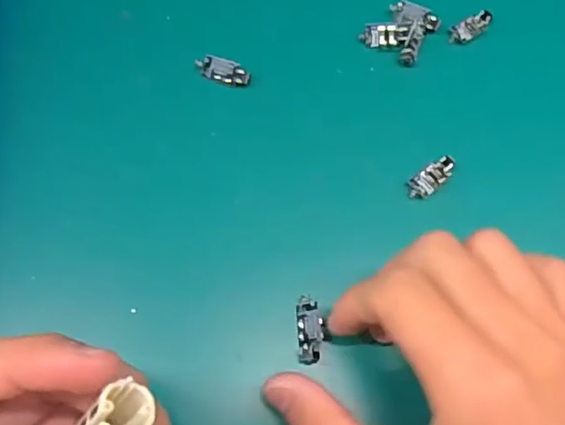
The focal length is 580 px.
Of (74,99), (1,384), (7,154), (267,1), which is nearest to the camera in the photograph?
(1,384)

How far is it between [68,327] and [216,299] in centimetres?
10.2

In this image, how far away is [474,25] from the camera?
30.1 centimetres

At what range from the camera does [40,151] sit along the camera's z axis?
0.972 ft

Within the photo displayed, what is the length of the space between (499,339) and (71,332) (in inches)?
8.99

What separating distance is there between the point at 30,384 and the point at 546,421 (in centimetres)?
14.0

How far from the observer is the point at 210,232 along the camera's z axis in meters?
0.38

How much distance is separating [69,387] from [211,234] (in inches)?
9.38

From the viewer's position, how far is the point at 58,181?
0.30 m

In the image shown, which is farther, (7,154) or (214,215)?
(214,215)

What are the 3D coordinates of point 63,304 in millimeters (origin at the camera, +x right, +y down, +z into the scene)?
(-117, 49, 310)

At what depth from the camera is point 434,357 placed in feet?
0.57

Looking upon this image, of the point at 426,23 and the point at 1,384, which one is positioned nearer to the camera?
the point at 1,384

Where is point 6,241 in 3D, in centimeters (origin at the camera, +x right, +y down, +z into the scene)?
(-13.2, 1.4, 27.7)

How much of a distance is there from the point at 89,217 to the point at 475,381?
0.23 m

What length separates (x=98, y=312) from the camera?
1.081 ft

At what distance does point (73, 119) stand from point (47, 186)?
0.131 ft

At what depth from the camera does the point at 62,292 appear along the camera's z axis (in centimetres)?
30.8

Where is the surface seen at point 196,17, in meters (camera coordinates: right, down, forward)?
(-0.053, -0.121, 0.359)

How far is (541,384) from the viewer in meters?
0.17

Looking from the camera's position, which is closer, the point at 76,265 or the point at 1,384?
the point at 1,384

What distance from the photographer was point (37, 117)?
0.968 ft

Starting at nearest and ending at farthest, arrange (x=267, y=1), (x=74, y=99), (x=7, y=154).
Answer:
(x=7, y=154) → (x=74, y=99) → (x=267, y=1)
